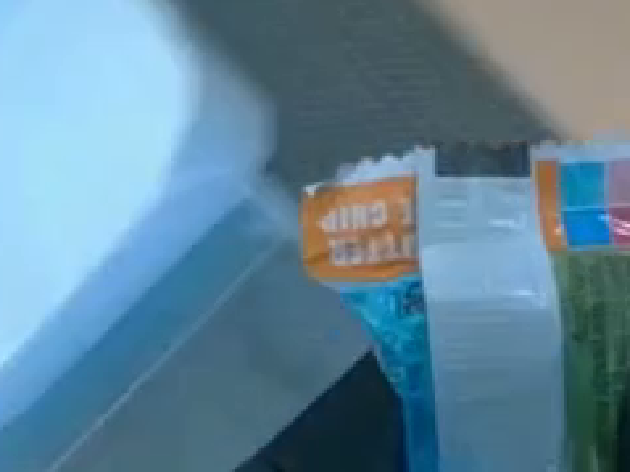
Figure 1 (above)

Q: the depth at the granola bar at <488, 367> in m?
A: approximately 0.082 m
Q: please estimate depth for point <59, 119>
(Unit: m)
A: approximately 0.359 m
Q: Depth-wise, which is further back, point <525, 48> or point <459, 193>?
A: point <525, 48>
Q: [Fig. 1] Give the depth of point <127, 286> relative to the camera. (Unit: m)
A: approximately 0.317 m
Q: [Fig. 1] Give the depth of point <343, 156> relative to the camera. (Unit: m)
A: approximately 0.320 m
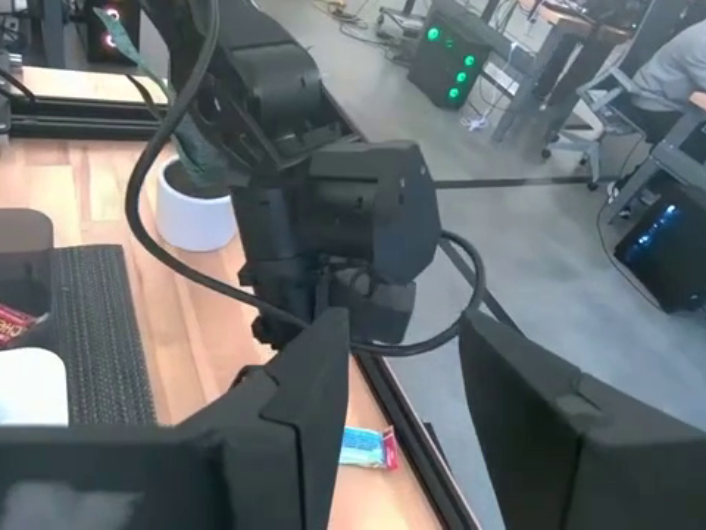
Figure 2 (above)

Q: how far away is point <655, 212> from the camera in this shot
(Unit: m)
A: approximately 3.072 m
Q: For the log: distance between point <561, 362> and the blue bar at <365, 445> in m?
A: approximately 0.390 m
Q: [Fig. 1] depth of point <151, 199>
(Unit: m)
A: approximately 0.263 m
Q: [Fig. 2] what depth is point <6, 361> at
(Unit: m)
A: approximately 0.325 m
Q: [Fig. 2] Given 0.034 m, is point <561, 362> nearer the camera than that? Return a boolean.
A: false
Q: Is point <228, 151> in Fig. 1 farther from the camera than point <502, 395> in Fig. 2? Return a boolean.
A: true
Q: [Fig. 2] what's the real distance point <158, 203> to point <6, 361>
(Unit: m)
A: approximately 0.266 m
